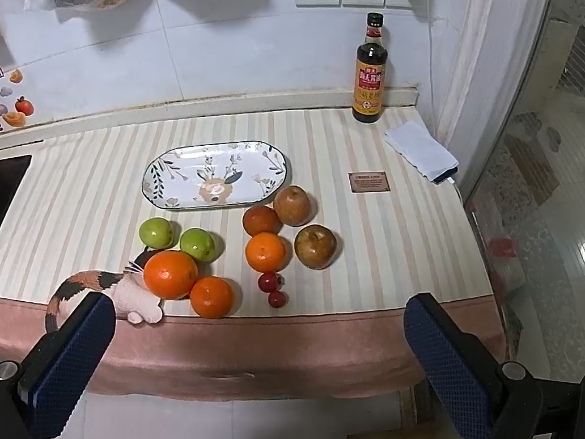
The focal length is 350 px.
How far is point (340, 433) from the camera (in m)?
0.960
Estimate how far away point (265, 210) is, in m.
0.561
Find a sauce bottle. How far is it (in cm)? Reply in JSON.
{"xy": [369, 71], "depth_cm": 63.8}
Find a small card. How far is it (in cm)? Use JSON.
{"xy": [369, 182], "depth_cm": 63.5}
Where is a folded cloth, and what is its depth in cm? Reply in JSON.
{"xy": [420, 145], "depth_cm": 66.2}
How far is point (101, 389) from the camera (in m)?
0.565
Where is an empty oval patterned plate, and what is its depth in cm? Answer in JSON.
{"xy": [214, 173], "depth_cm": 67.4}
